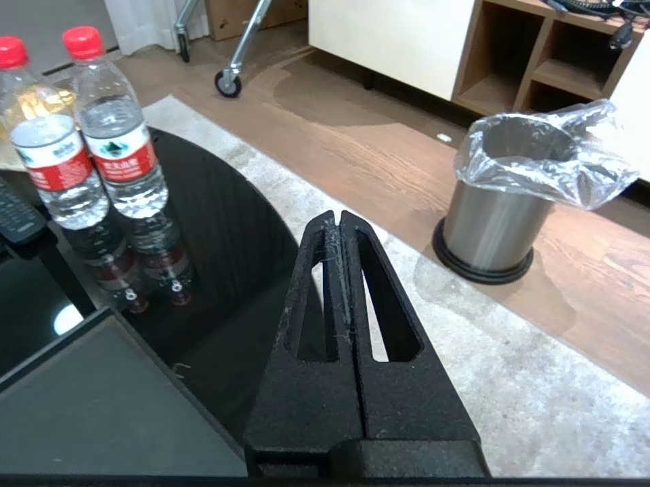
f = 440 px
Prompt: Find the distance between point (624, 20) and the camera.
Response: Approximately 38.6 inches.

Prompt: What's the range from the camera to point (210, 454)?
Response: Approximately 13.2 inches.

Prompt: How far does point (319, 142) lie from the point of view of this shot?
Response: Approximately 55.8 inches.

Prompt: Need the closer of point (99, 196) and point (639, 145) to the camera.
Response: Point (99, 196).

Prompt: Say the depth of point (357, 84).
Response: Approximately 65.9 inches.

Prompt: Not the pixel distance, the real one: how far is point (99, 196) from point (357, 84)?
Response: Approximately 52.9 inches.

